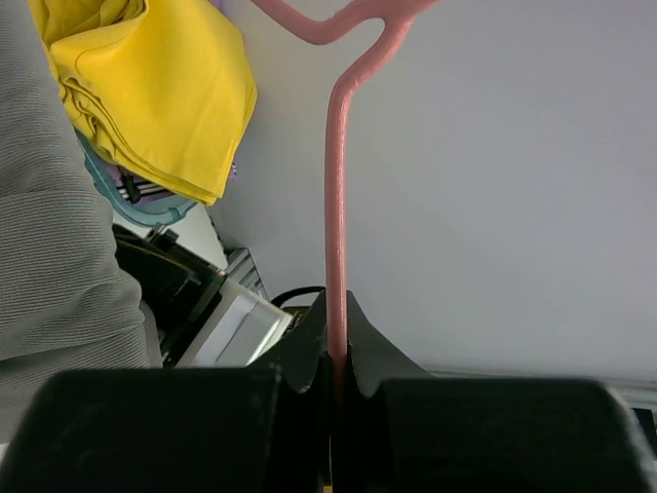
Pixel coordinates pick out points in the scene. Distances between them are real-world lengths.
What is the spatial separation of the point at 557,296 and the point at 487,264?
119 millimetres

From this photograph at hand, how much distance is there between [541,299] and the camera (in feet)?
2.08

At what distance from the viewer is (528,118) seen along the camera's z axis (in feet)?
1.67

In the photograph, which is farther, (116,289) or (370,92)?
(370,92)

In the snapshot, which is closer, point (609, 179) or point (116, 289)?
point (116, 289)

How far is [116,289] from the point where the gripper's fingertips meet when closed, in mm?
106

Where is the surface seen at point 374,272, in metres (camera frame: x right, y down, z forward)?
(0.071, 0.045, 0.710)

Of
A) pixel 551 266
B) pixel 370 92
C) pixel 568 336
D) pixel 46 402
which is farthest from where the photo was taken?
pixel 568 336

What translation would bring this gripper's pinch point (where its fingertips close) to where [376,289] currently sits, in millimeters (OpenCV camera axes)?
(76, 57, 579)

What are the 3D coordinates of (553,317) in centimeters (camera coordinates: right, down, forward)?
(35.5, 11.4, 64.2)

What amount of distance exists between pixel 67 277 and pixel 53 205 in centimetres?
3.2

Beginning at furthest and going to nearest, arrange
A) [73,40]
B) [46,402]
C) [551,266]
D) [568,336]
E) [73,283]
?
1. [568,336]
2. [551,266]
3. [73,40]
4. [73,283]
5. [46,402]

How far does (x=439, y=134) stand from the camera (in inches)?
21.75

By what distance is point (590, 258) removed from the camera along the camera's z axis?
573 millimetres

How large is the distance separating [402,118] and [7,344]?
1.665 feet

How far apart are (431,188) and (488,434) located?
0.59 m

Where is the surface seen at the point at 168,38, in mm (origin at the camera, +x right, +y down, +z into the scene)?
(-189, -239, 456)

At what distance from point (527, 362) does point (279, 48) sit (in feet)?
2.15

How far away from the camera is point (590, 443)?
0.03m

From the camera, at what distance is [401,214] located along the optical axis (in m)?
0.63

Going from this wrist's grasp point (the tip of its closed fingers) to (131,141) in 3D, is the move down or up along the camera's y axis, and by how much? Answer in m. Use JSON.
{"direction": "up", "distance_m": 0.138}

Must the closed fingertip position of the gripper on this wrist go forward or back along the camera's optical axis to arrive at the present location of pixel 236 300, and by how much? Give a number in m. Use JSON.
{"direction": "forward", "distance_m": 0.067}

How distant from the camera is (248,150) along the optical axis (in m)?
0.67

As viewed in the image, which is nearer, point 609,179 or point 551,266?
point 609,179

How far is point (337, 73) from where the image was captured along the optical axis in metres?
0.56

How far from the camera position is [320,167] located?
64.2 cm

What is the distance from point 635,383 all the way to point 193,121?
79.6 centimetres
